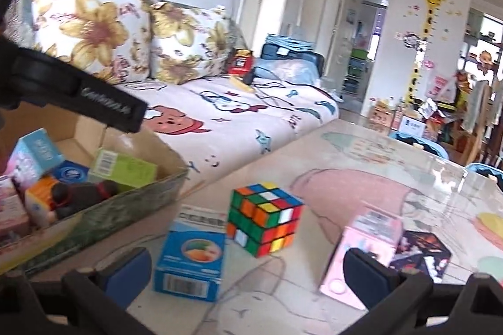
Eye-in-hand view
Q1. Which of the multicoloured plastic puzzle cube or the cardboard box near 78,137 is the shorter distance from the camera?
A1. the multicoloured plastic puzzle cube

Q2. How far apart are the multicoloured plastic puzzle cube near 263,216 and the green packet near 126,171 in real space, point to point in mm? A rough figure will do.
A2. 138 millimetres

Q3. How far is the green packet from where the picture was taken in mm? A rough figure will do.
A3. 300 millimetres

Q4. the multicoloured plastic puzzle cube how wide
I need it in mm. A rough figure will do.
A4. 62 millimetres

